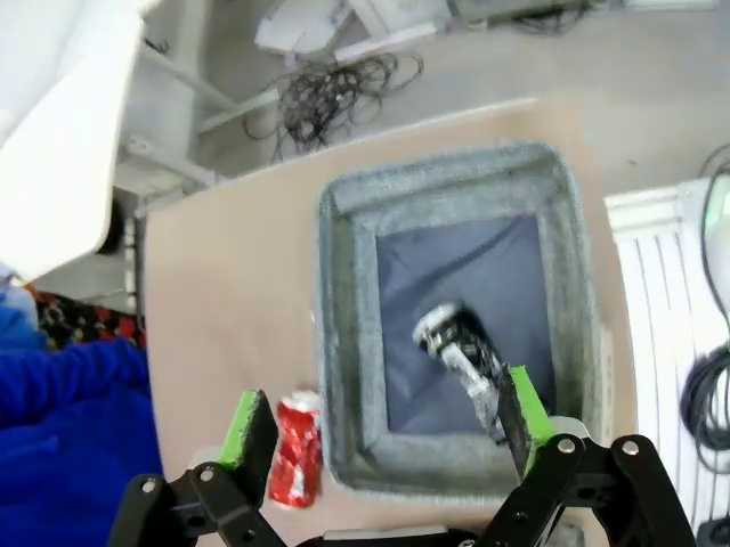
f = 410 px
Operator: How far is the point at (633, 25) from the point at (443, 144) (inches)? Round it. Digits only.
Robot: 55
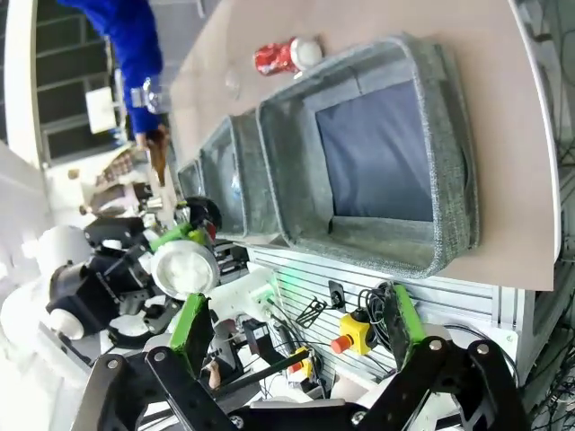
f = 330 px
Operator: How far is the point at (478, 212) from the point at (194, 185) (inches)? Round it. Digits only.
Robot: 38
